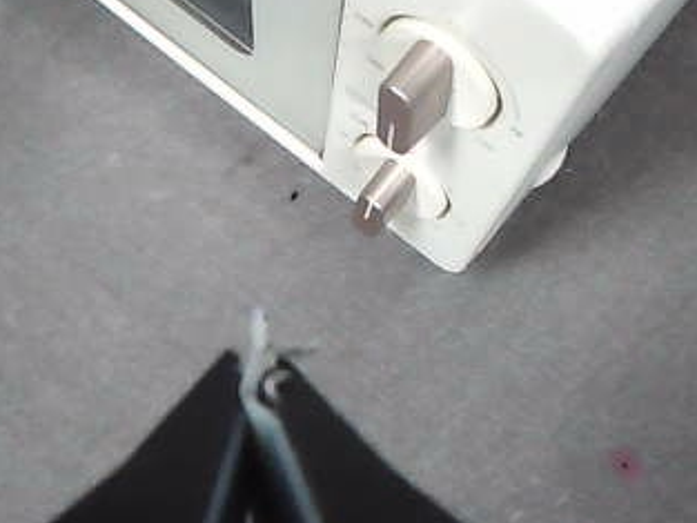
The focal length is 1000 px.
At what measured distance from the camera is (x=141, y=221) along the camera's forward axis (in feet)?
1.30

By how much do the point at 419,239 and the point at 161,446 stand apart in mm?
265

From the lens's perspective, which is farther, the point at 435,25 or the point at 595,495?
the point at 595,495

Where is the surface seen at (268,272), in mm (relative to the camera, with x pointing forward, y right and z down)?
(397, -32, 4)

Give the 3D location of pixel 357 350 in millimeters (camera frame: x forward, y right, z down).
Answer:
(391, 3, 34)

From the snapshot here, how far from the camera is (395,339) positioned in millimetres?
394

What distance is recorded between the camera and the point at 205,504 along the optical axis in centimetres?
9.0

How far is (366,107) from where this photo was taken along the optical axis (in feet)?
0.99

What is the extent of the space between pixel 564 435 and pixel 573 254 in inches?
2.78

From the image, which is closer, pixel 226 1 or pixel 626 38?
pixel 626 38

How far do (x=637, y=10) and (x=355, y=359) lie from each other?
210 mm

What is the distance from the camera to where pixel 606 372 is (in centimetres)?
39.8

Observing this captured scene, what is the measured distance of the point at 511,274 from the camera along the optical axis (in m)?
0.41

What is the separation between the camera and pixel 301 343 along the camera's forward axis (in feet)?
1.28

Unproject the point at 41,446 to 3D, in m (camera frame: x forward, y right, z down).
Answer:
(0.371, -0.114, 0.069)

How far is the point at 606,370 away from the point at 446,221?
4.25 inches

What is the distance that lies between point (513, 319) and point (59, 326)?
0.18 meters

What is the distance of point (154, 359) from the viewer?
0.38 m

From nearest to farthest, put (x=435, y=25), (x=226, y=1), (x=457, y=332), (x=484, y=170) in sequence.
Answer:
(x=435, y=25) < (x=484, y=170) < (x=226, y=1) < (x=457, y=332)

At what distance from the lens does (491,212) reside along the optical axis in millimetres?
306

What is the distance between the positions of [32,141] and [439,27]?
0.735 feet

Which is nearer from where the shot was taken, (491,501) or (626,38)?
(626,38)

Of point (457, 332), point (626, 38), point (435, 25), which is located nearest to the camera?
point (626, 38)
